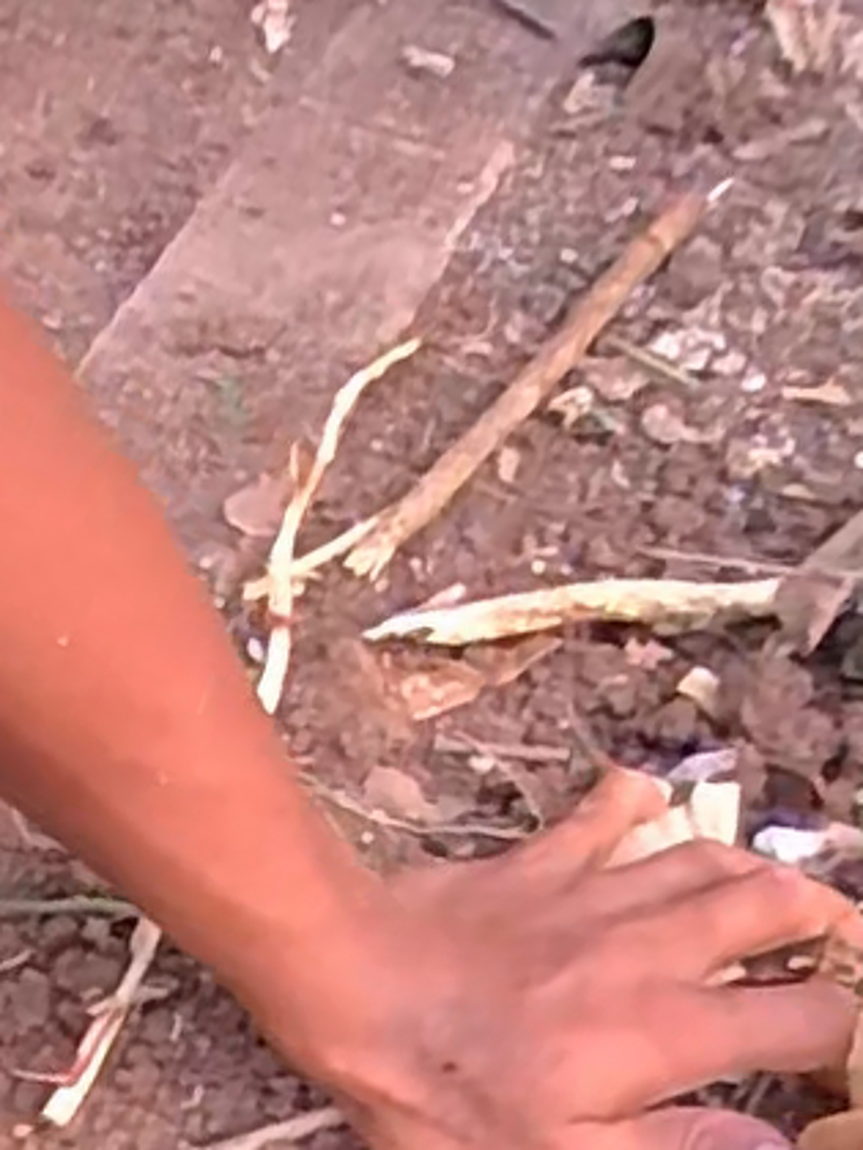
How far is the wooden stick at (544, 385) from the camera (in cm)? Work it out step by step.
Edges: (712, 187), (353, 576)
Actual span ≈ 18.6 cm
Span in the image = √((712 - 353)² + (576 - 187)²) = 529 px
Focal length ≈ 1590 px
Depth = focal length × actual span / span in the image = 1590 × 18.6 / 529 = 55.9 cm
